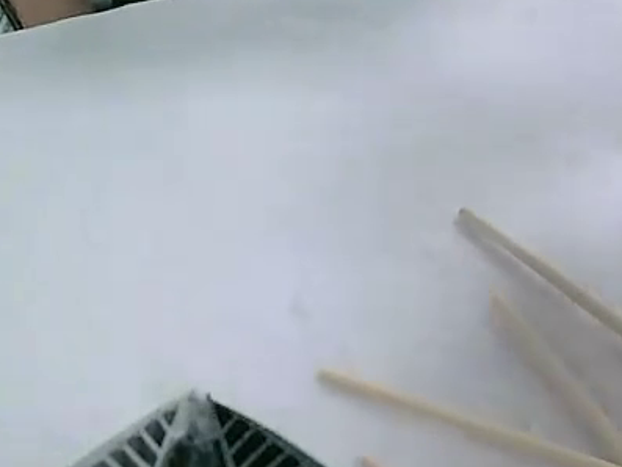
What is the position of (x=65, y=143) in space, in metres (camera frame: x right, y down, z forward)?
(-0.132, -0.049, 0.374)

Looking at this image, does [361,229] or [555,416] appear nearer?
[555,416]

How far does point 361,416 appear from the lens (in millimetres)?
236

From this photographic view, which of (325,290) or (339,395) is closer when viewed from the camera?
(339,395)

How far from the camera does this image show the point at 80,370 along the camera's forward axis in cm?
26.9

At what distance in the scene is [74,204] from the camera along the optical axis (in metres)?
0.34

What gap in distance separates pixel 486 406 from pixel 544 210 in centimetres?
8.9

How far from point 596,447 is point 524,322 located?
49 millimetres

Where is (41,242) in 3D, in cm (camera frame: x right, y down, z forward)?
(-12.7, 0.4, 32.5)

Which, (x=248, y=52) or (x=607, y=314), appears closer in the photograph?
(x=607, y=314)

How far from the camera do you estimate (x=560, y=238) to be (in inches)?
10.77

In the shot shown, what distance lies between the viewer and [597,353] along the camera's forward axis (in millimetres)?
239

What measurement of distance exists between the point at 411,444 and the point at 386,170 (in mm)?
130

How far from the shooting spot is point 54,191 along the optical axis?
0.35 m

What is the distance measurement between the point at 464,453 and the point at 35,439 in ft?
0.50

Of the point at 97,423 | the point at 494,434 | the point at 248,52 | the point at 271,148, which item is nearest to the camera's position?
the point at 494,434

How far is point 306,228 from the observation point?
301mm

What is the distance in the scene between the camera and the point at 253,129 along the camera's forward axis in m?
0.35

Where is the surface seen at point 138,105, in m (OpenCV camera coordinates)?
(-0.094, -0.070, 0.384)

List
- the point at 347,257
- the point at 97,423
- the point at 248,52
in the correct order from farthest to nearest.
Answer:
the point at 248,52
the point at 347,257
the point at 97,423

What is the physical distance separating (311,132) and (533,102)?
0.10 metres

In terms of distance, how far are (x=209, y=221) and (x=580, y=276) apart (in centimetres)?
15.1

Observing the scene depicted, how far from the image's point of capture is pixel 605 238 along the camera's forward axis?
0.27 meters
